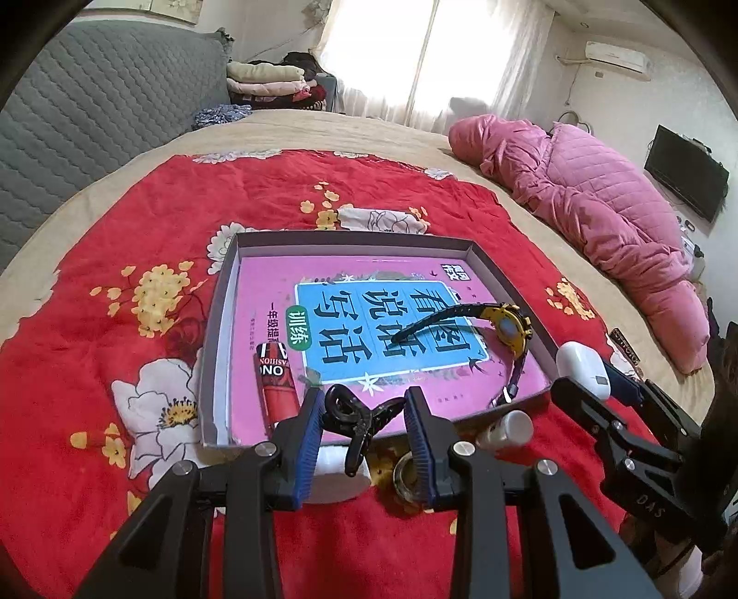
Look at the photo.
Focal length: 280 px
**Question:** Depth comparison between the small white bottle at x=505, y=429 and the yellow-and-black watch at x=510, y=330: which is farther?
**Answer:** yellow-and-black watch

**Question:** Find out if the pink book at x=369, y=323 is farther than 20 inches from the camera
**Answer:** No.

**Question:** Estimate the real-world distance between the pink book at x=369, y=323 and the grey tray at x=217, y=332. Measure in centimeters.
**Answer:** 13.1

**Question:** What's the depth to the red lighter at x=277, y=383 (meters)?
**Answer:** 0.184

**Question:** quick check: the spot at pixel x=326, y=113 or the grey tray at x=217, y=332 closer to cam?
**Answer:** grey tray at x=217, y=332

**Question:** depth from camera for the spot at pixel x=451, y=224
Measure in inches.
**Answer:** 18.1

